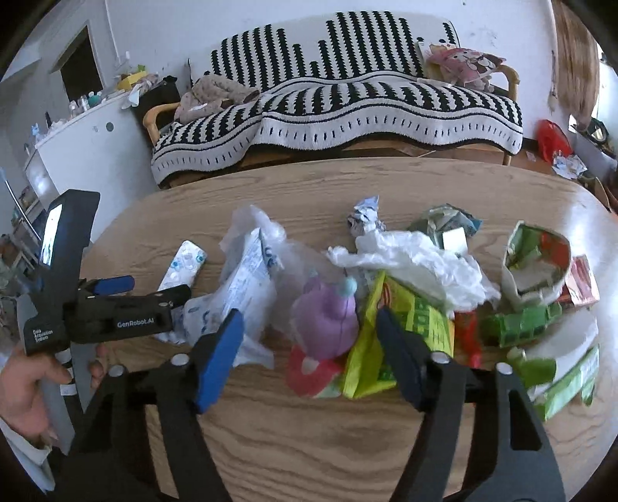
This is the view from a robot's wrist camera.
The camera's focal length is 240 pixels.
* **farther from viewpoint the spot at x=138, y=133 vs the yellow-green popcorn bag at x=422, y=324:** the spot at x=138, y=133
